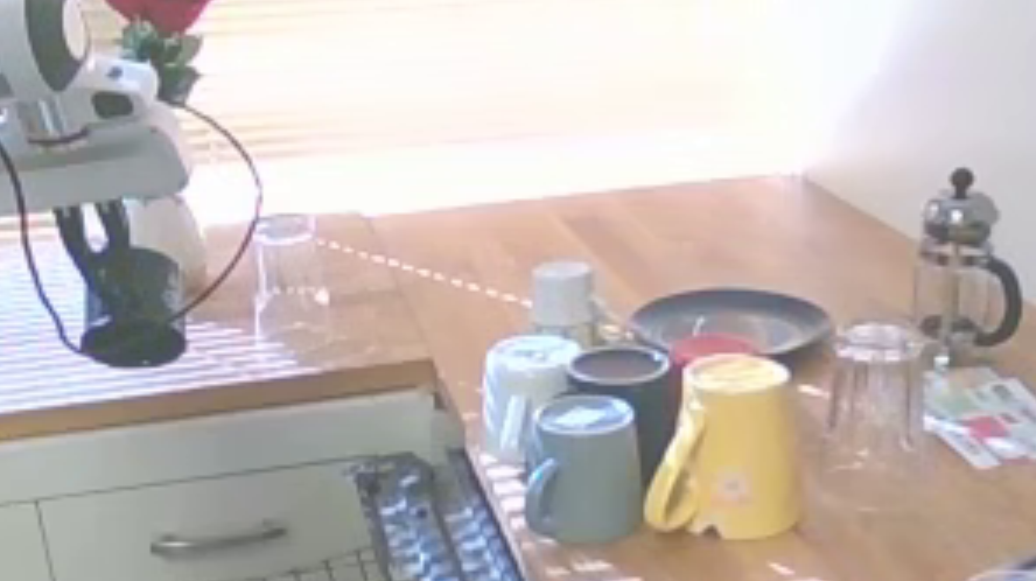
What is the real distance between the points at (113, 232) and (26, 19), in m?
0.261
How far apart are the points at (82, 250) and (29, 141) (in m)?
0.114
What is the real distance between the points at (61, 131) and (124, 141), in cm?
5.5
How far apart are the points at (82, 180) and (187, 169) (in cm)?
9.2
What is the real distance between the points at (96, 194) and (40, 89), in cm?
17.4
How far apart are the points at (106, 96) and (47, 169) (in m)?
0.100
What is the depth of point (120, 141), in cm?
117.5
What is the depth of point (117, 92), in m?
1.134
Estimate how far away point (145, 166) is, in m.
1.186
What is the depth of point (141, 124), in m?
1.155
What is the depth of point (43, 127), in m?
1.137
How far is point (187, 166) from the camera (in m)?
1.193
